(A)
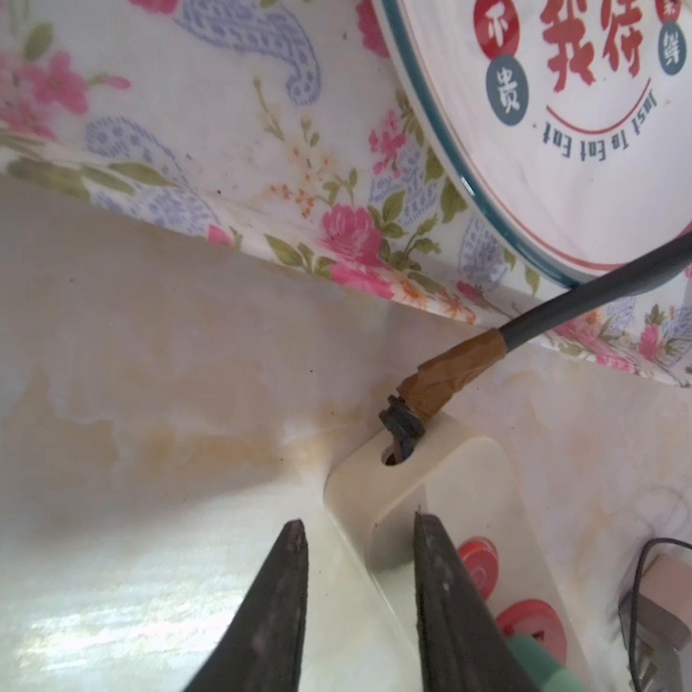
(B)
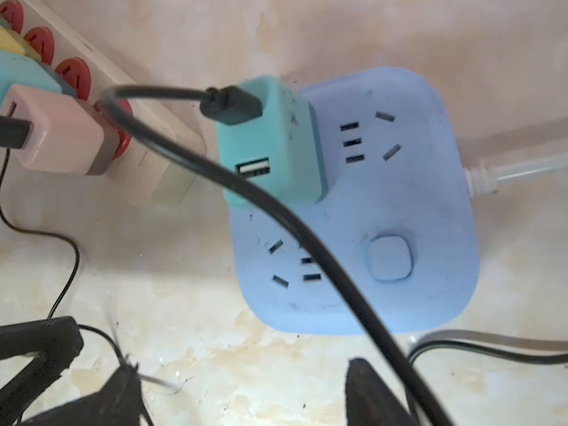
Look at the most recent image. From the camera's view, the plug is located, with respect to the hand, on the left.
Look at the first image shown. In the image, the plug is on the right.
